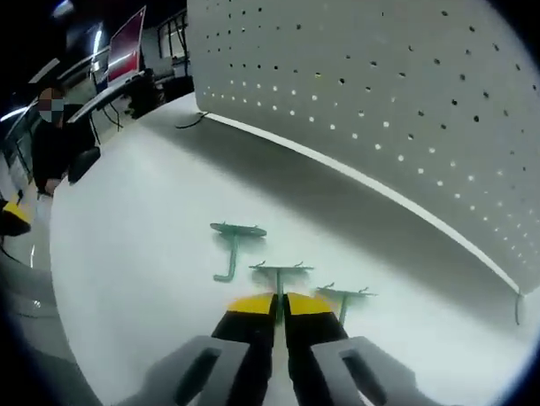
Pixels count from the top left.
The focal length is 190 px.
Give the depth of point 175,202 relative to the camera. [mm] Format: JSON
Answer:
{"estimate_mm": 179}
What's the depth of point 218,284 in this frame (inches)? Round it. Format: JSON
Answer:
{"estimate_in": 5}
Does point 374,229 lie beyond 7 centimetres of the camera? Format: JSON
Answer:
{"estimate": true}
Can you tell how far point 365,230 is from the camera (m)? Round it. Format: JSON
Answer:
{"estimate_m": 0.15}
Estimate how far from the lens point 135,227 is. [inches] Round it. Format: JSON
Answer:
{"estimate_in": 6}
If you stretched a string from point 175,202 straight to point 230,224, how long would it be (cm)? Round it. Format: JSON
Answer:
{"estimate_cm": 7}
